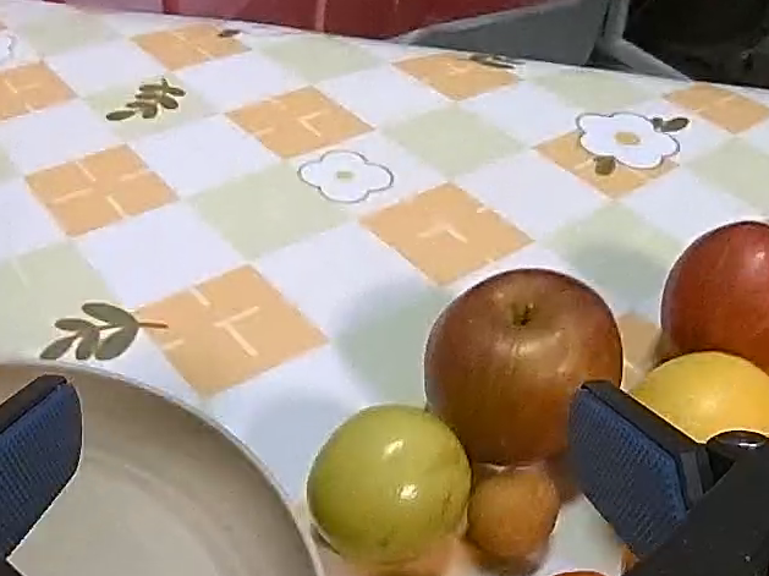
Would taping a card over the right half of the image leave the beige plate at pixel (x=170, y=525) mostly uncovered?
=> yes
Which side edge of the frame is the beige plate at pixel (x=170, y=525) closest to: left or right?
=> left
